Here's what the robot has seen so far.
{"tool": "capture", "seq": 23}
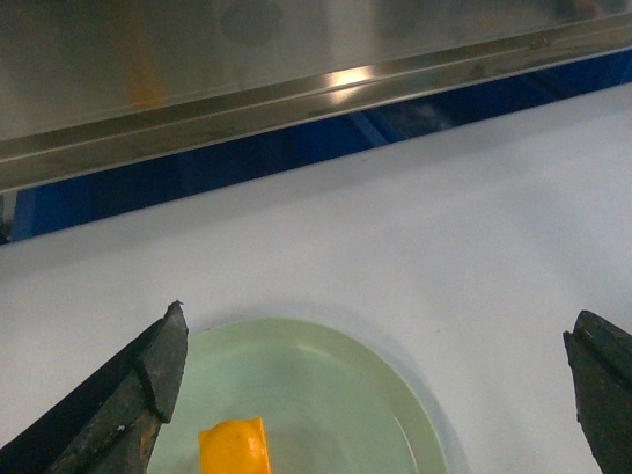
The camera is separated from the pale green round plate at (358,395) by 266 millimeters.
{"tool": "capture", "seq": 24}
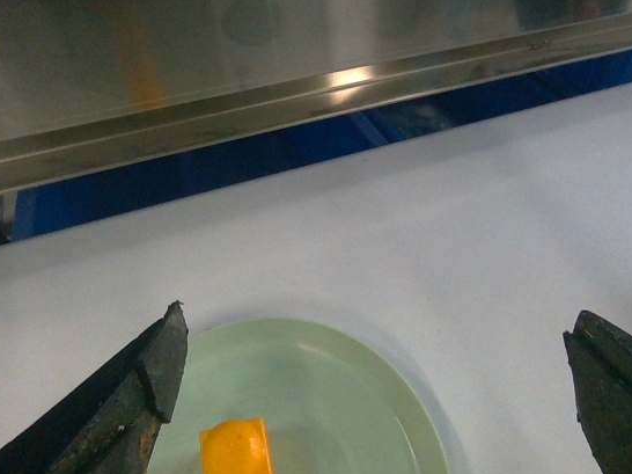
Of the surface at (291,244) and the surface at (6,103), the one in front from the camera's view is the surface at (6,103).
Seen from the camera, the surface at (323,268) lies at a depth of 322 millimeters.
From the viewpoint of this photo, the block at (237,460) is 194 millimeters away.
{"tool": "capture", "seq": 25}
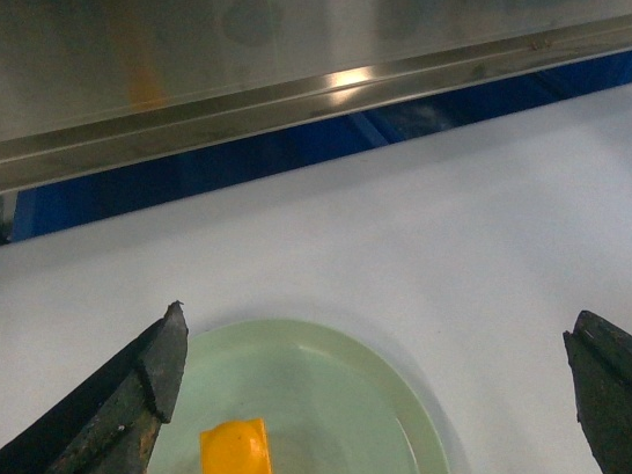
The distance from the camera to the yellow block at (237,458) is 194 millimeters.
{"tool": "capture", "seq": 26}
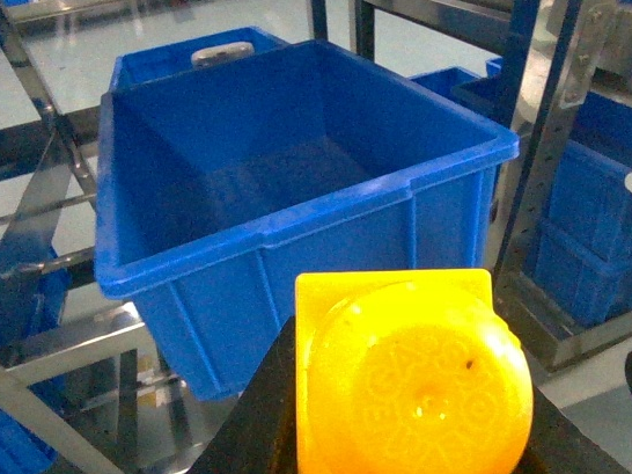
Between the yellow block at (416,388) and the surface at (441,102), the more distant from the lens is the surface at (441,102).
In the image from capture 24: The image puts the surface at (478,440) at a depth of 258 millimeters.
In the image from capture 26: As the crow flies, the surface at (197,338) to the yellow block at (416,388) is 334 millimeters.
